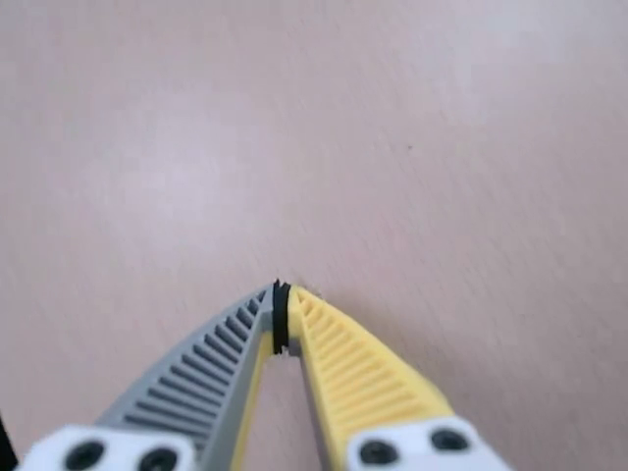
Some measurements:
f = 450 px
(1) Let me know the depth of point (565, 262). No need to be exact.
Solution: 5 in
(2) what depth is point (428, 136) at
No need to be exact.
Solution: 6 in
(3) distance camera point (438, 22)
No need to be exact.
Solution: 6 in
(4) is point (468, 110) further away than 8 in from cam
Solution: nope
